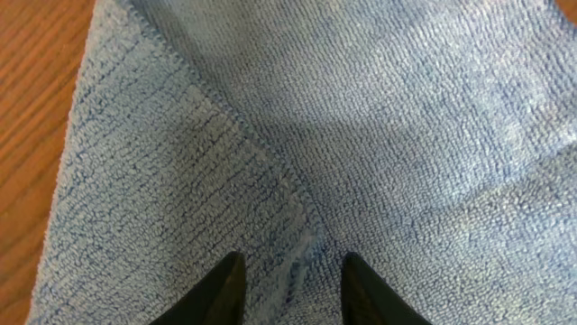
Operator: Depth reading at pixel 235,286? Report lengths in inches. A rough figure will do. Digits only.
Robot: 3
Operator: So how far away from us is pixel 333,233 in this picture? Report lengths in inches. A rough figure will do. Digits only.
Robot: 4
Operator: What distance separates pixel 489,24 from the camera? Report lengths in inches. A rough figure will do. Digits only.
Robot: 4
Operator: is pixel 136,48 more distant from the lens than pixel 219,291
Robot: Yes
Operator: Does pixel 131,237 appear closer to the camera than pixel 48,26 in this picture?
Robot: Yes
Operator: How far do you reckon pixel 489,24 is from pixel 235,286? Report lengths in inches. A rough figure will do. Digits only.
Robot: 5
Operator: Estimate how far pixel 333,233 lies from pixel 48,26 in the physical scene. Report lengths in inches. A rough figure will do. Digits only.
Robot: 7
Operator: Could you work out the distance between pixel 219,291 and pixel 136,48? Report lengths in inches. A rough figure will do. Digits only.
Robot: 4
